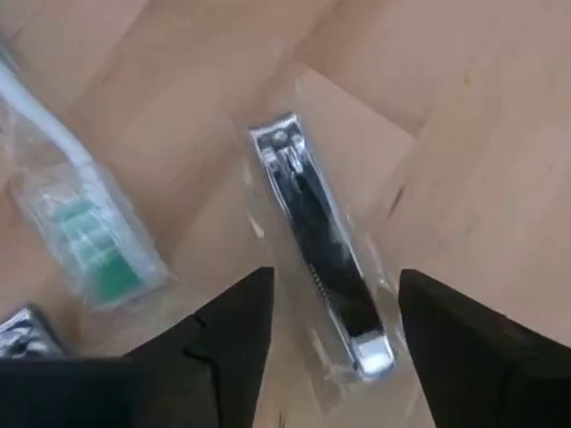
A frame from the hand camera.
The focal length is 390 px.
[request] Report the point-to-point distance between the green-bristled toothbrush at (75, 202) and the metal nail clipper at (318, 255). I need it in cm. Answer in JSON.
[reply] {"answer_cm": 6.8}
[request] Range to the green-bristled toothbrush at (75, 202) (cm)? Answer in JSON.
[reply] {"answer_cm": 10.7}
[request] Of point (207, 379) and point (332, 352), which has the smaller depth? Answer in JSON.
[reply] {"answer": "point (207, 379)"}
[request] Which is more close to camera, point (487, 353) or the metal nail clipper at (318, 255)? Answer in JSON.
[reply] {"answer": "point (487, 353)"}
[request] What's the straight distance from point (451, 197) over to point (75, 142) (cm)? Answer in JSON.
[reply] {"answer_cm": 11.3}
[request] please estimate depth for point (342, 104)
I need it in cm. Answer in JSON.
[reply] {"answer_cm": 12.0}
